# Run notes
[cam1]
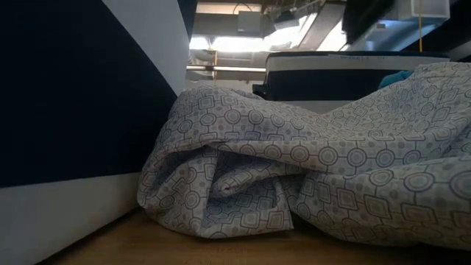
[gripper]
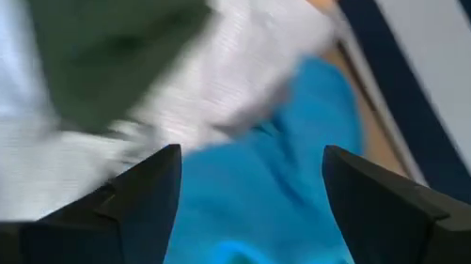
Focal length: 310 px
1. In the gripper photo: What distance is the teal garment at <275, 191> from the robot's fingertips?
0.113 m
